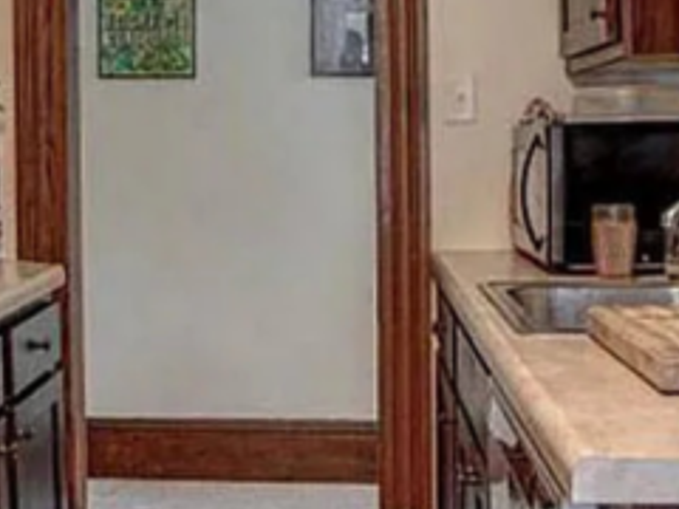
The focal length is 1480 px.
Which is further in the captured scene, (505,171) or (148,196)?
(148,196)

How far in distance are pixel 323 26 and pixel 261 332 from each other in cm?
105

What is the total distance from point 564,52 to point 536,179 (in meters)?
0.40

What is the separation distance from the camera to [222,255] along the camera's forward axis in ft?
16.4

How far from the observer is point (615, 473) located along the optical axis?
1.30m

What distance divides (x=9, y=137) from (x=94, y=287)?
1500 millimetres

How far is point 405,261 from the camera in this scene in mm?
3622

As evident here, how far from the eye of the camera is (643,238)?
10.2 ft

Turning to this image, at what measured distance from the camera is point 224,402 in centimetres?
502

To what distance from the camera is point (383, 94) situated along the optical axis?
3.58 metres

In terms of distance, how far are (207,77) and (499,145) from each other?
1570 mm

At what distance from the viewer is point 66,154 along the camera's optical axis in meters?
3.63

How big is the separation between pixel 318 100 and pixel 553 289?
2233 mm

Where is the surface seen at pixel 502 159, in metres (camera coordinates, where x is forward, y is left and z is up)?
(3.64, -0.40, 0.23)

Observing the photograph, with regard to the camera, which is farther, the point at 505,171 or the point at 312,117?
the point at 312,117

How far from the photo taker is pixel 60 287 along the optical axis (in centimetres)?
340

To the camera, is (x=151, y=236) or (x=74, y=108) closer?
(x=74, y=108)

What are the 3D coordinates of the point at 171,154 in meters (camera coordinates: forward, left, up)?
(4.96, 0.57, 0.34)

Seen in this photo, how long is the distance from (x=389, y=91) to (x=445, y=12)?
0.24m

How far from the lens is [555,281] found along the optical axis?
2.89 meters

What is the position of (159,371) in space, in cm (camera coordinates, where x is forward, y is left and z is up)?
(504, 61, -40)
